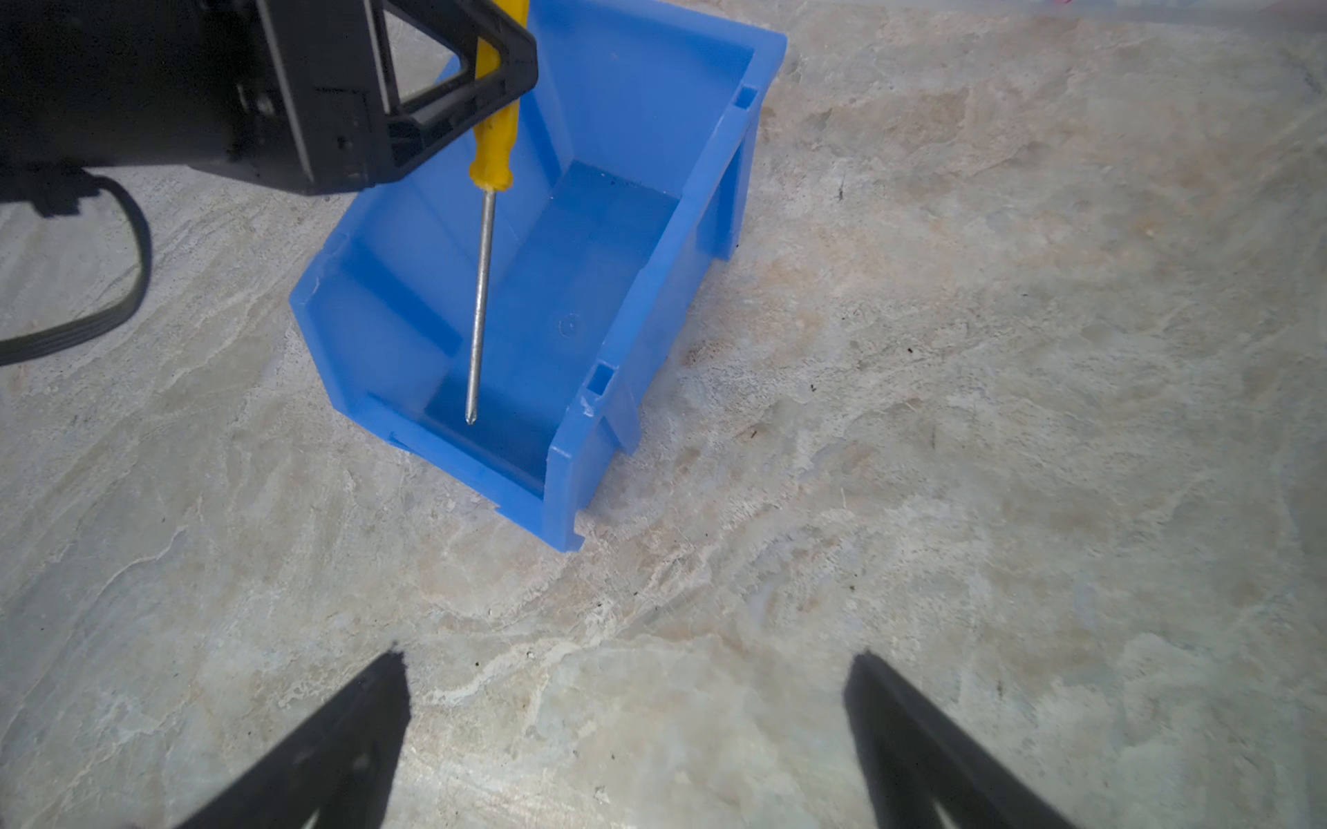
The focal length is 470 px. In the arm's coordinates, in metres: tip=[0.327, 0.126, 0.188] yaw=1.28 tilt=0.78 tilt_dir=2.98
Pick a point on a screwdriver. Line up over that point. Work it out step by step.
Screwdriver: at (495, 133)
Where the gripper would land: (669, 608)
Error right in the image ≈ -0.056 m
Error up in the image ≈ 0.171 m
Image right, in the arm's axes = (cos(yaw), sin(yaw)) = (cos(1.28), sin(1.28)) = (0.287, 0.958)
Image up, in the arm's axes = (-sin(yaw), cos(yaw)) = (-0.958, 0.287)
Move = error right × image right + error up × image up = -0.056 × (0.287, 0.958) + 0.171 × (-0.958, 0.287) = (-0.180, -0.005) m
Target = tip + move = (0.327, 0.126) + (-0.180, -0.005) = (0.147, 0.121) m
Distance to move = √((-0.180)² + (-0.005)²) = 0.180 m
Lined up already (within 0.02 m)? 0.180 ≥ 0.02, so no
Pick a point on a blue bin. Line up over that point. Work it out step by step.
Blue bin: at (619, 214)
Where the gripper would land: (669, 608)
Error right in the image ≈ -0.028 m
Error up in the image ≈ 0.242 m
Image right, in the arm's axes = (cos(yaw), sin(yaw)) = (cos(1.28), sin(1.28)) = (0.287, 0.958)
Image up, in the arm's axes = (-sin(yaw), cos(yaw)) = (-0.958, 0.287)
Move = error right × image right + error up × image up = -0.028 × (0.287, 0.958) + 0.242 × (-0.958, 0.287) = (-0.240, 0.043) m
Target = tip + move = (0.327, 0.126) + (-0.240, 0.043) = (0.087, 0.169) m
Distance to move = √((-0.240)² + 0.043²) = 0.244 m
Lined up already (within 0.02 m)? 0.244 ≥ 0.02, so no
